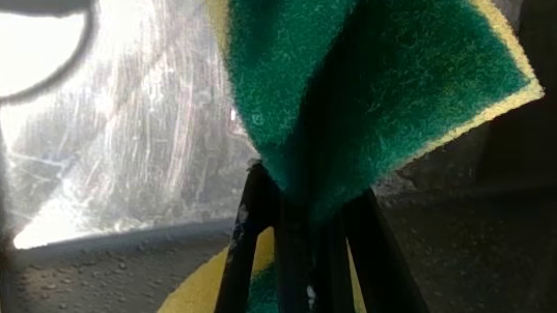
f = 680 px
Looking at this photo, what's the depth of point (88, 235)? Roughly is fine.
Estimated at 39cm.

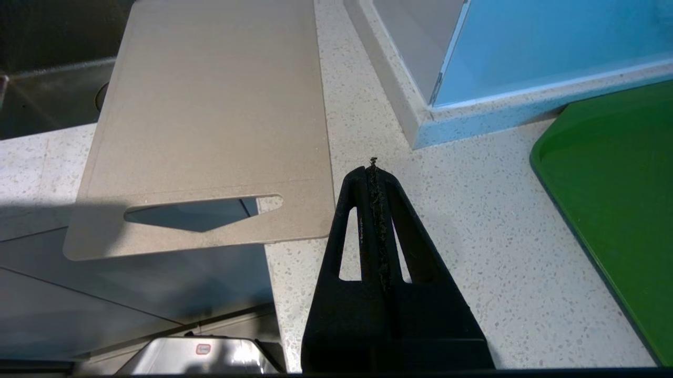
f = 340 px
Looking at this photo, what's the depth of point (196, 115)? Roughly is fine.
Estimated at 38cm.

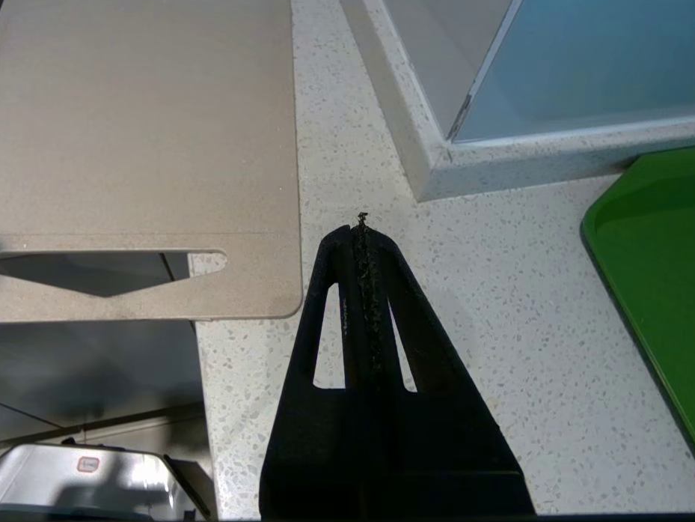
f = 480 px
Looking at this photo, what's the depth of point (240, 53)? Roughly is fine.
Estimated at 41cm.

